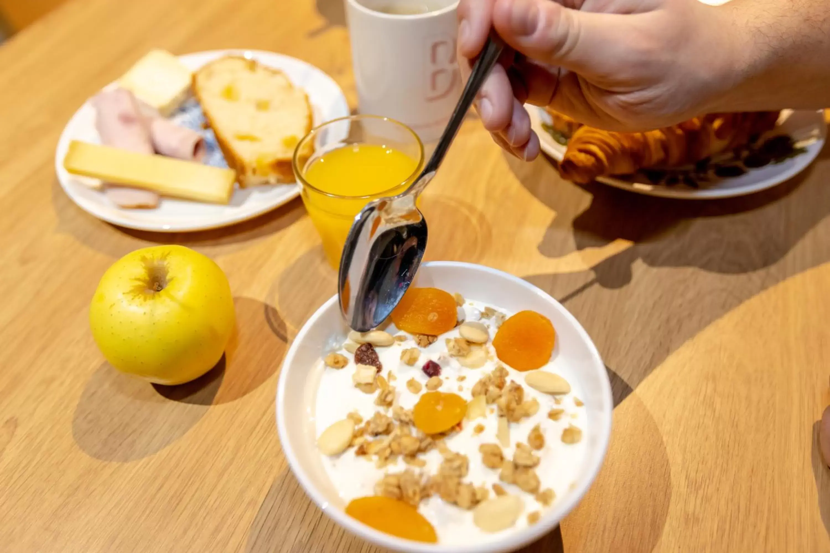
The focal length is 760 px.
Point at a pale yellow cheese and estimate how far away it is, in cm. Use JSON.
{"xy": [151, 172], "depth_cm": 46.0}
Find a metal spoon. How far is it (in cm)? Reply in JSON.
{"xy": [397, 228], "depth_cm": 38.4}
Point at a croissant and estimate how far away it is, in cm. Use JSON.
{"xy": [659, 144], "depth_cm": 45.0}
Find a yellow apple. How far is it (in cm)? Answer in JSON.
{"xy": [163, 313], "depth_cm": 36.2}
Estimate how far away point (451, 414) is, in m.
0.341
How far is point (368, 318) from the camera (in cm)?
36.9
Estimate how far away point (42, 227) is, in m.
0.463
